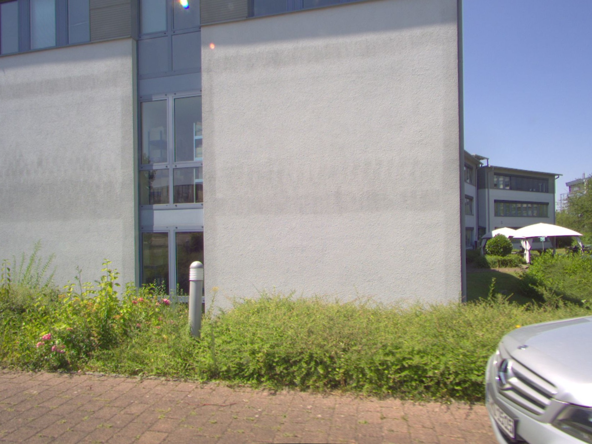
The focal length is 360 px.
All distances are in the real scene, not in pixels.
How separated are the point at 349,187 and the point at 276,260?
7.53 feet

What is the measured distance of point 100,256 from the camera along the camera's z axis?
370 inches

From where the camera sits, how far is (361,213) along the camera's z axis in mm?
7857

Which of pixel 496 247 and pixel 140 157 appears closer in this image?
pixel 140 157

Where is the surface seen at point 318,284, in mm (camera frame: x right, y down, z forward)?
(490, 1347, 8047)

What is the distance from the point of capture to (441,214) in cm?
748

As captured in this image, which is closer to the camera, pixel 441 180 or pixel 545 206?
pixel 441 180

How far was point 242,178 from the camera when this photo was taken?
852 cm

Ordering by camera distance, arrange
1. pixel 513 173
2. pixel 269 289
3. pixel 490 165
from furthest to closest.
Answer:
pixel 513 173, pixel 490 165, pixel 269 289

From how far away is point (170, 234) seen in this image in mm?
9072

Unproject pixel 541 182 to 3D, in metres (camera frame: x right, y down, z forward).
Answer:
(33.08, -5.06, 48.68)

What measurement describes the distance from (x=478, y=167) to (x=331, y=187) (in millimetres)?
41669

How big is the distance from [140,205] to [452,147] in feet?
24.5

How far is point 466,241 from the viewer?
7679 mm

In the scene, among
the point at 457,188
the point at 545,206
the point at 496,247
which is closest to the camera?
the point at 457,188

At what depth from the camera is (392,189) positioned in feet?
25.3

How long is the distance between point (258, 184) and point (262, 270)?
6.24 ft

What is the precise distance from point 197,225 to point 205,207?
1.81ft

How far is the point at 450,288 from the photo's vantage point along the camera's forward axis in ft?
24.2

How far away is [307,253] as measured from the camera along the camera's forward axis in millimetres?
8130

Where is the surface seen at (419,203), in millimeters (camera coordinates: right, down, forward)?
(2575, -371, 7595)

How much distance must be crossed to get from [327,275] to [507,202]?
44884 mm
